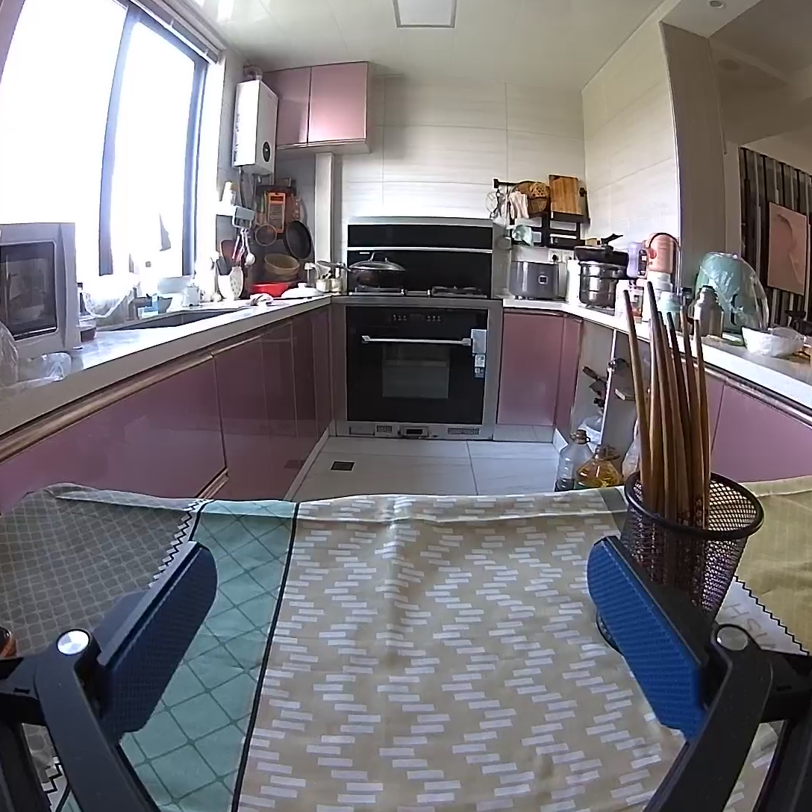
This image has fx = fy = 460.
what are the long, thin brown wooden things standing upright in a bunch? they look like wooden chopsticks.
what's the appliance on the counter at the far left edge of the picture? a microwave
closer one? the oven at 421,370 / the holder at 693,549 holder
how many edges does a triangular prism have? a triangular prism has nine edges.
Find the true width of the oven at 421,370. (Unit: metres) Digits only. 0.84
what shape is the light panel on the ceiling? it's a flat four-sided panel, roughly rectangular.
